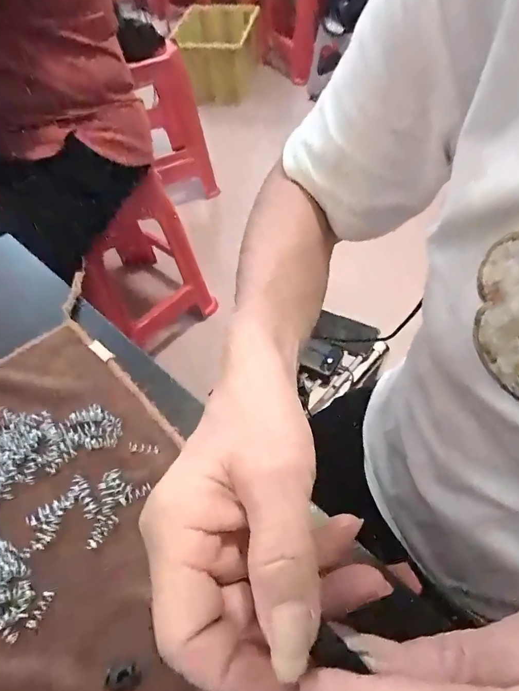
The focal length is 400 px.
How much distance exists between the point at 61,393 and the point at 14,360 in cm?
4.8

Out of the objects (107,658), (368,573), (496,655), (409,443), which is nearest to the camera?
(496,655)

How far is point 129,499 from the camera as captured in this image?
218mm

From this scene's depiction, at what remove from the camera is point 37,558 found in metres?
0.200

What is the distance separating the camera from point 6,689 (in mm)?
168

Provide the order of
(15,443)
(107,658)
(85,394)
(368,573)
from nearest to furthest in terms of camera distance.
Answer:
(368,573), (107,658), (15,443), (85,394)

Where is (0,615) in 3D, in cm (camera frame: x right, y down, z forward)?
(-12.9, 13.6, 18.4)

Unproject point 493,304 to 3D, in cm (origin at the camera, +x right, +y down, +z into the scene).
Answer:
(12.3, -2.0, 21.5)

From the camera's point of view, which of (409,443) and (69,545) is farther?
(409,443)

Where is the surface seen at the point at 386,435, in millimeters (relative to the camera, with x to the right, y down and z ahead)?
(116, 85, 360)

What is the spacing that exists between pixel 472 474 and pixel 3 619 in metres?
0.293

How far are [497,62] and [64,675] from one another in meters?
0.343

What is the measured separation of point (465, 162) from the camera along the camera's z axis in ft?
0.699

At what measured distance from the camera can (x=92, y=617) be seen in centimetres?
18.5

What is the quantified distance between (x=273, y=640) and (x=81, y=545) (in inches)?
5.34

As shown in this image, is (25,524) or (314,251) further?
(314,251)

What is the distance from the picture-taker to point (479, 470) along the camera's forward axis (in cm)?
26.5

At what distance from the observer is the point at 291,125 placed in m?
0.610

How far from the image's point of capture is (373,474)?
0.385 meters

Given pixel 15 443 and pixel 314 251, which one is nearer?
pixel 15 443

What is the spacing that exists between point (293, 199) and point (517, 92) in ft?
0.497

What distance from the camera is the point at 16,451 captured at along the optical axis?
0.779 ft

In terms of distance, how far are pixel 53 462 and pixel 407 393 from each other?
10.73 inches
